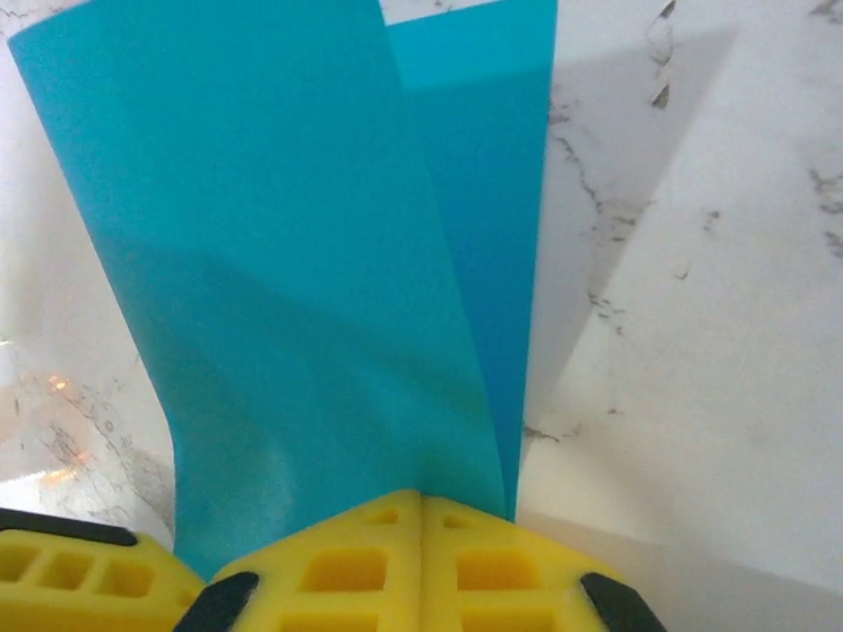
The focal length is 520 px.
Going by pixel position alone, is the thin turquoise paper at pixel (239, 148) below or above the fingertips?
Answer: above
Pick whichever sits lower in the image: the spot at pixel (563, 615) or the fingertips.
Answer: the spot at pixel (563, 615)
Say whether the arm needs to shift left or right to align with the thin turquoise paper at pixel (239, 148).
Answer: left
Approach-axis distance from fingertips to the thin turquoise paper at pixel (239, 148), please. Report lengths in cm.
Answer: 2.7
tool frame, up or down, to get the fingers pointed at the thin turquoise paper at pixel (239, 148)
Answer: up
